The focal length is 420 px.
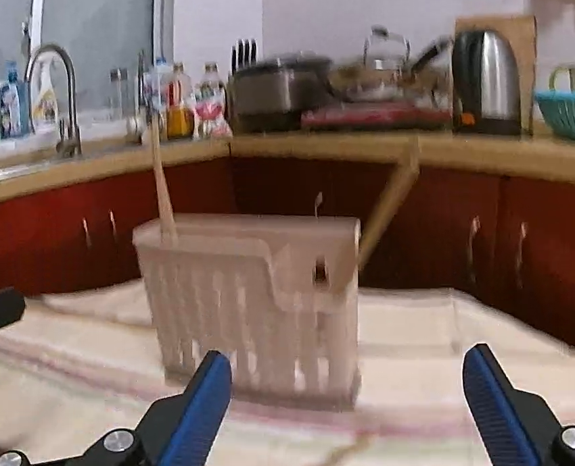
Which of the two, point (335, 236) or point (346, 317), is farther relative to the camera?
point (335, 236)

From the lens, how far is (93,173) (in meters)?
0.851

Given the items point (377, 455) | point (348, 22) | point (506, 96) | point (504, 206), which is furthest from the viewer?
point (348, 22)

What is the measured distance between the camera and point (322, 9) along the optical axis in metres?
1.482

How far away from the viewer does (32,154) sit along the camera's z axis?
1221 millimetres

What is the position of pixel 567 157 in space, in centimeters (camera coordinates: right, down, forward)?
(38.4, -11.1, 47.5)

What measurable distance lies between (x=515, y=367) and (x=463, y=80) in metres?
0.589

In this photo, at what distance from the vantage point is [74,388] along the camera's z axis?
1.213 feet

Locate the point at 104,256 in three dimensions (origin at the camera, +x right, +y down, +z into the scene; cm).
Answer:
(-42.9, 5.1, 90.1)

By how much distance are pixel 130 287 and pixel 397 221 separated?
48.5 cm

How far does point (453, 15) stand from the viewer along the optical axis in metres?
1.092

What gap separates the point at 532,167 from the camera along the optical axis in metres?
0.519

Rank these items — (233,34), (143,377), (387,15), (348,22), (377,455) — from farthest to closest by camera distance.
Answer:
(233,34)
(348,22)
(387,15)
(143,377)
(377,455)

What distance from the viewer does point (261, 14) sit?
174.6 cm

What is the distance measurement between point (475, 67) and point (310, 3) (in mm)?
1068

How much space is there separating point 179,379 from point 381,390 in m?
0.192

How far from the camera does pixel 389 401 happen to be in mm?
327

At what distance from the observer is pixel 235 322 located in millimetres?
318

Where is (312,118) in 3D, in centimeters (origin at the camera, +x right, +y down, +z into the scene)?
(5.8, -29.0, 102.2)

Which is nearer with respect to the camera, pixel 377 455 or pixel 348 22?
pixel 377 455

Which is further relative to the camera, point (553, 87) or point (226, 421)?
point (553, 87)

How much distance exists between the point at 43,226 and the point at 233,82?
710 mm

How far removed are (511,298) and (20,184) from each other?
3.149 ft
